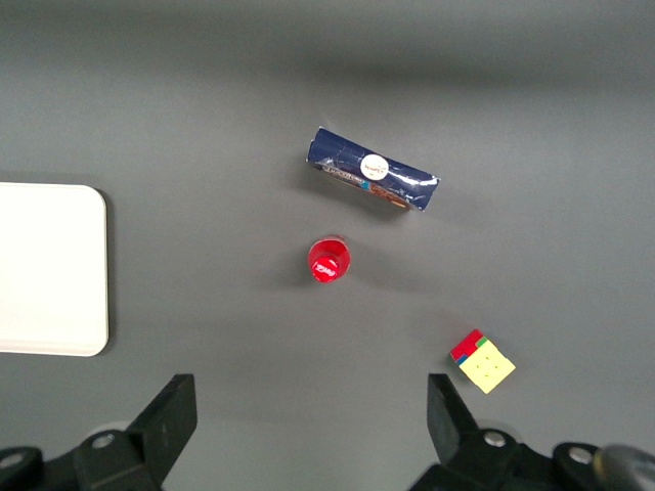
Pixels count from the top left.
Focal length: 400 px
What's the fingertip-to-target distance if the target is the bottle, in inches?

roughly 10.4in

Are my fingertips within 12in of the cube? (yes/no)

no

